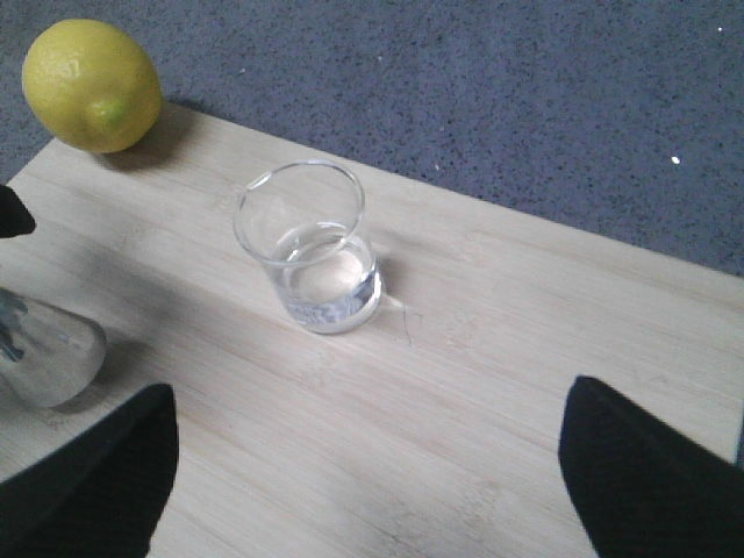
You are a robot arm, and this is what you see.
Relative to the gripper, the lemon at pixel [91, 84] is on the left.
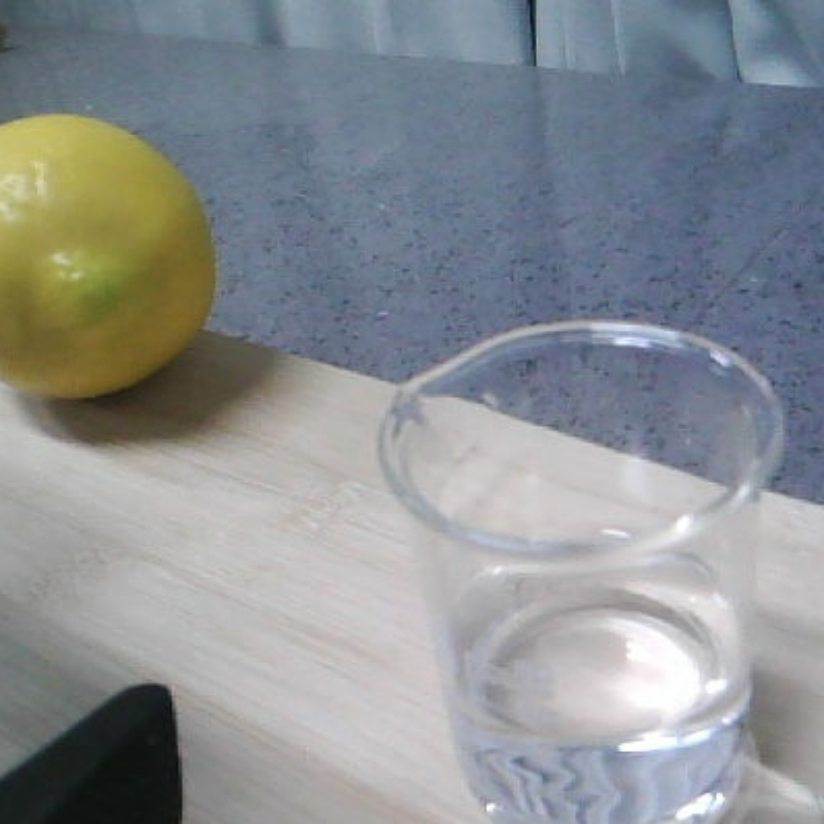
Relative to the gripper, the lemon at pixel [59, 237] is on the left.
